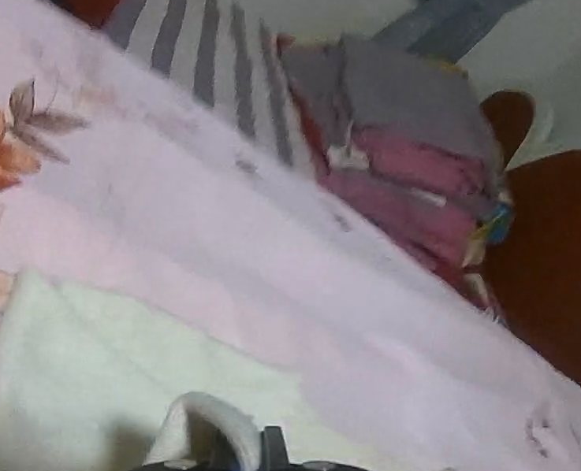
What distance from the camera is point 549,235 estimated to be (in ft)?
5.016

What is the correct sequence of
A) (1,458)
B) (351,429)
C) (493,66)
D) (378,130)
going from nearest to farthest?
(1,458) < (351,429) < (378,130) < (493,66)

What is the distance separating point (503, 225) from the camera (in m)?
1.541

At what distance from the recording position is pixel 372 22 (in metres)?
1.829

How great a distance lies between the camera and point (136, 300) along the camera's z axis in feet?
0.758

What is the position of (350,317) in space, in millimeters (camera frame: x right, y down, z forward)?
(38, 51, 367)

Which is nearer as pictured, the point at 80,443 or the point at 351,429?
the point at 80,443

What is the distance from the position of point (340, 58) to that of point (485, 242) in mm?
658

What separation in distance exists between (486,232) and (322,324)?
131.1cm

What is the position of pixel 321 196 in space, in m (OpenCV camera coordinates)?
(0.024, -0.031, 0.460)

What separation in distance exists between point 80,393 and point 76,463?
0.085 feet

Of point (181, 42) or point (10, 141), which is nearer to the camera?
point (10, 141)

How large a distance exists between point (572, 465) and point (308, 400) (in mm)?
444

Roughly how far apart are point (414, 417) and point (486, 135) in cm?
137.4

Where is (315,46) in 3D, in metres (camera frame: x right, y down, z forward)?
(0.083, -0.591, 1.761)

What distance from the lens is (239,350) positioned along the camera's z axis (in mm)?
264

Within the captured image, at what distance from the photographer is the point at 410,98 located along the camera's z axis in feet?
4.985

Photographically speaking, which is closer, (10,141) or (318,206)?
(10,141)

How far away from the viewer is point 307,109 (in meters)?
1.451

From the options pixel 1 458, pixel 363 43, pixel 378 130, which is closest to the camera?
pixel 1 458

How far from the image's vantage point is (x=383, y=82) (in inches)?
60.68

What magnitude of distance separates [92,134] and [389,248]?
29.3cm

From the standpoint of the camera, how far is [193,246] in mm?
285
